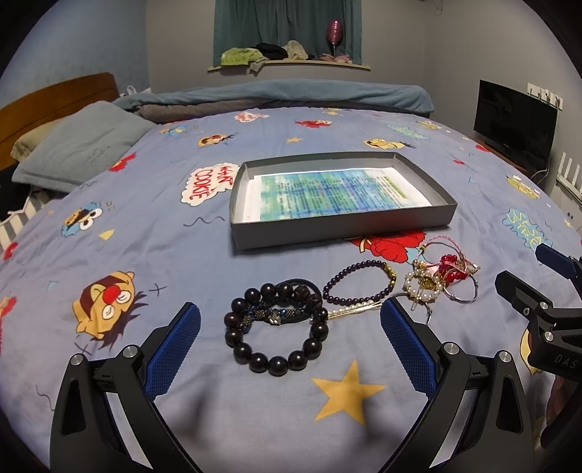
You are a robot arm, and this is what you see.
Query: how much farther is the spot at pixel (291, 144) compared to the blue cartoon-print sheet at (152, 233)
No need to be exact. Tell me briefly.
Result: 0.25m more distance.
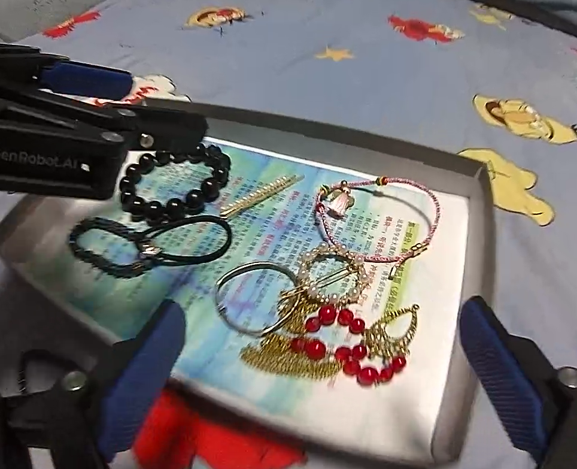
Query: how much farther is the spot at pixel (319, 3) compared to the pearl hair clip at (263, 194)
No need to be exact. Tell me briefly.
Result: 0.33m more distance.
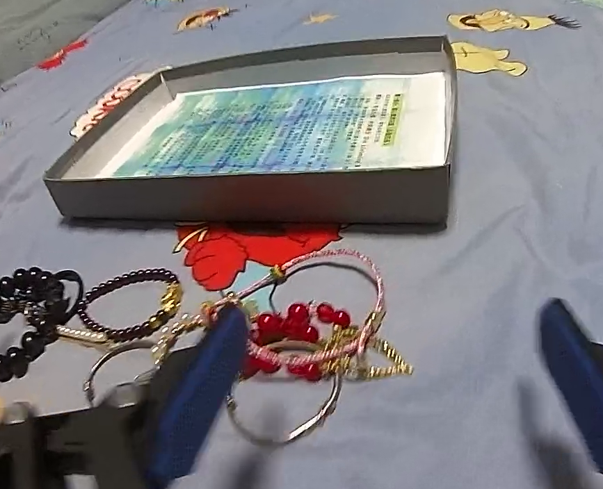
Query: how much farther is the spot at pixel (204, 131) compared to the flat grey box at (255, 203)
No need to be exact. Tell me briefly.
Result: 0.12m more distance.
